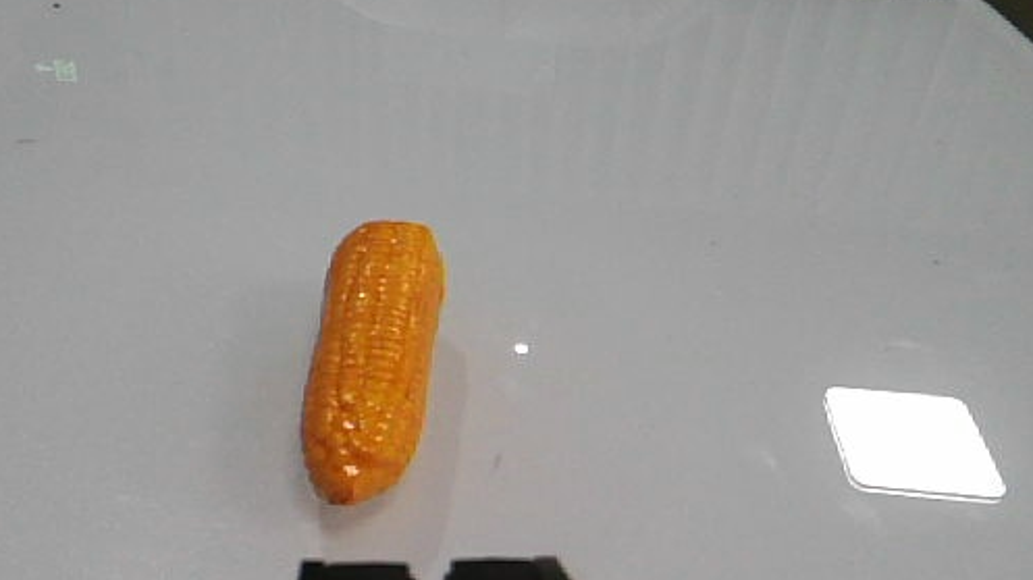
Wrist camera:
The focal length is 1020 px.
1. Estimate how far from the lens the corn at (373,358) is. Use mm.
329 mm.
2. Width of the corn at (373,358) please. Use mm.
40 mm.
